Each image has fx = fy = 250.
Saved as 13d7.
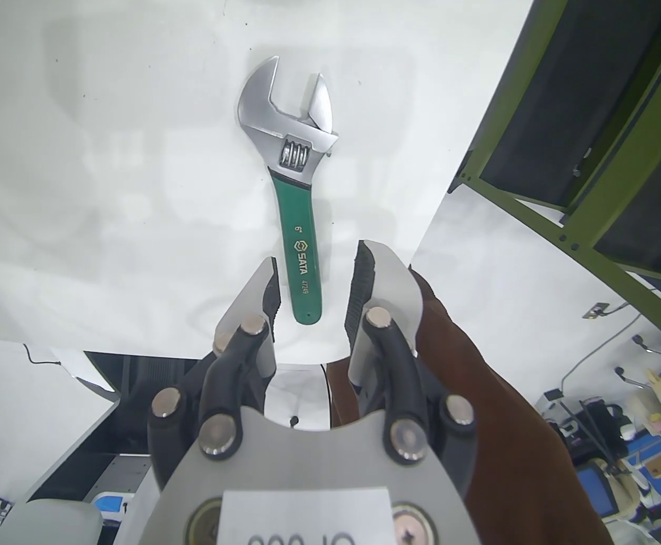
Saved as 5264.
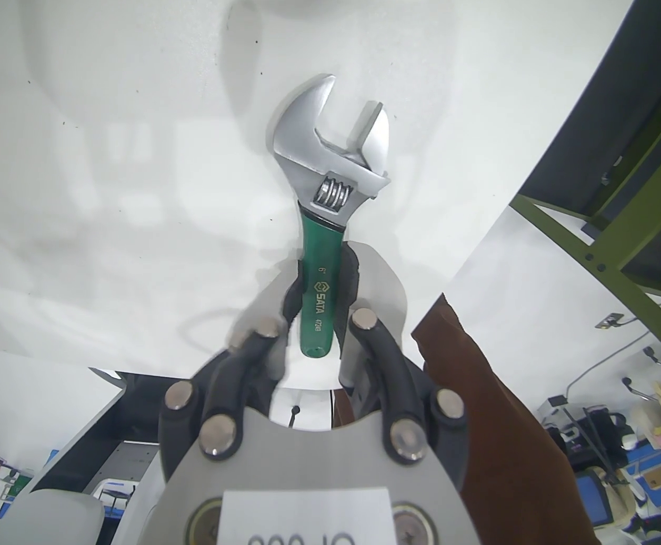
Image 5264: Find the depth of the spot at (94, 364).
approx. 18.1 cm

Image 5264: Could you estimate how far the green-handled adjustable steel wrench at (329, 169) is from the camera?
approx. 8.8 cm

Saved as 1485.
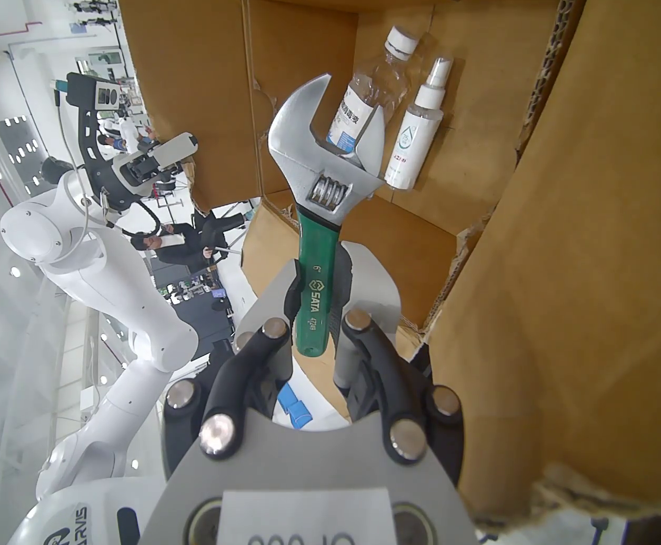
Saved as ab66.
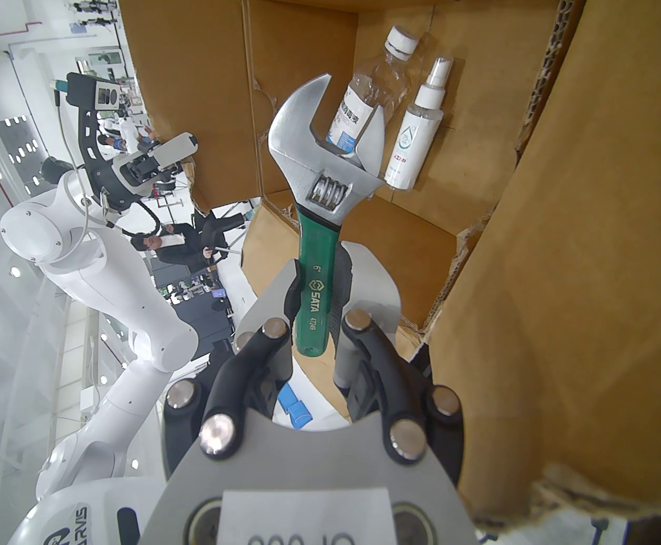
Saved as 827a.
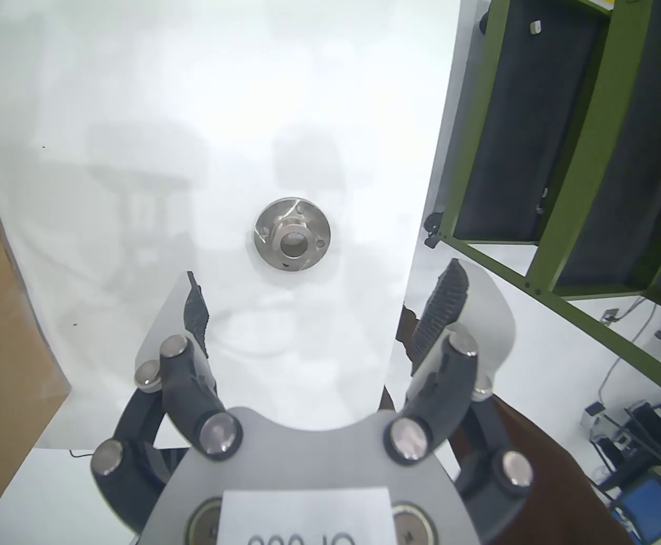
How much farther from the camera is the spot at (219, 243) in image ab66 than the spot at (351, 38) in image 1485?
202.7 cm

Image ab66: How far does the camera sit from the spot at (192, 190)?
approx. 29.3 cm

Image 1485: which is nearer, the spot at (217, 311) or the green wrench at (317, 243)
the green wrench at (317, 243)

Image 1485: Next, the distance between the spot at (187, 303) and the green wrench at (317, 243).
approx. 578.4 cm

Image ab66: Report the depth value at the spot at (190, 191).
approx. 29.3 cm

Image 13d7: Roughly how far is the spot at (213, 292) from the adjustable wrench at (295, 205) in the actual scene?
approx. 8.7 cm

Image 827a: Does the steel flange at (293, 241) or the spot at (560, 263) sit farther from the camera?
the spot at (560, 263)

